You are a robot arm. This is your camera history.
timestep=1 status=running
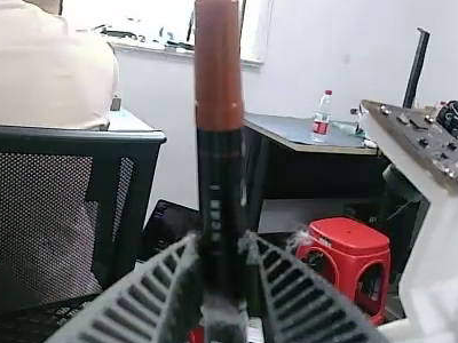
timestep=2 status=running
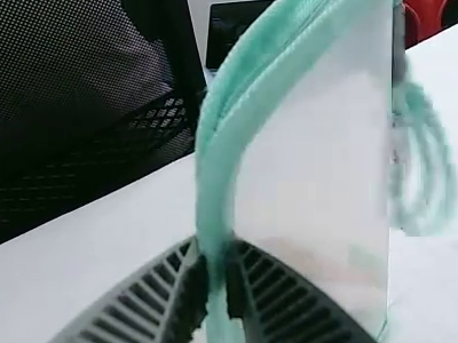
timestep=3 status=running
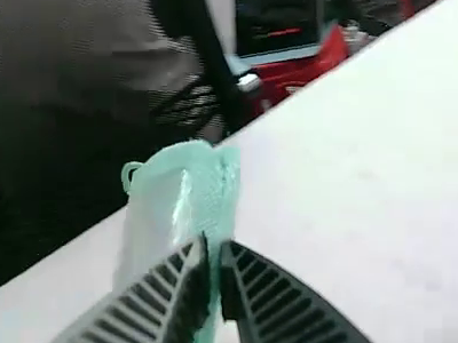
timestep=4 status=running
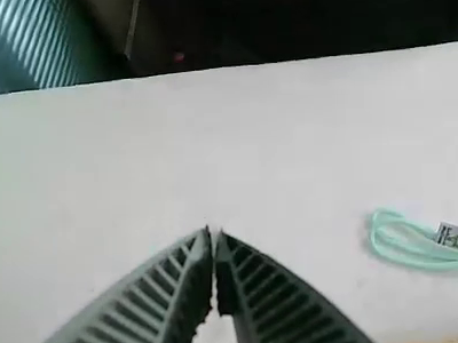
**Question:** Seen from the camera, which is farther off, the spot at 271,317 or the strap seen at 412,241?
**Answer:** The strap seen at 412,241

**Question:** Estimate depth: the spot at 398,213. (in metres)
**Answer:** 0.42 meters

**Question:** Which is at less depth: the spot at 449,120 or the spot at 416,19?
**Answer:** The spot at 449,120

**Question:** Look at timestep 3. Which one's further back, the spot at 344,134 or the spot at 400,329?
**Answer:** The spot at 344,134

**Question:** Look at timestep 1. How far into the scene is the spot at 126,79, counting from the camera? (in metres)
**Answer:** 2.63 meters

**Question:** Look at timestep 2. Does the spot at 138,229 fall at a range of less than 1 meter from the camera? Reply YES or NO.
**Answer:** YES

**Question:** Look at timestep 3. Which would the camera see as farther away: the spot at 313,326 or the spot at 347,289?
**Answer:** The spot at 347,289

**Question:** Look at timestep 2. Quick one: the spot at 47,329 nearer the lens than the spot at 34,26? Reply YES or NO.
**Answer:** YES

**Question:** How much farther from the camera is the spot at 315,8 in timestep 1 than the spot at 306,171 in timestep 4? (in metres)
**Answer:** 2.44 meters

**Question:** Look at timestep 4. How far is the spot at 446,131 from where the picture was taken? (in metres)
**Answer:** 0.45 meters

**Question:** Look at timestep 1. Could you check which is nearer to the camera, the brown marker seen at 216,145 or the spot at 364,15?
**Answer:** The brown marker seen at 216,145

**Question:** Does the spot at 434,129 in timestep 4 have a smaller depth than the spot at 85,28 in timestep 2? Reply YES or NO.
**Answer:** YES

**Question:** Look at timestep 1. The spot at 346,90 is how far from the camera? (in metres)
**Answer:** 3.14 meters

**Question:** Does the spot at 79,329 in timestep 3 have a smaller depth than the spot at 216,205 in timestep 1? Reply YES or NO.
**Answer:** YES

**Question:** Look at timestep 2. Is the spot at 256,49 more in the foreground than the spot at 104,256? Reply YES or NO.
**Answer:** YES

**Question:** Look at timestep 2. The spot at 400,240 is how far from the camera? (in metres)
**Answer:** 0.33 meters

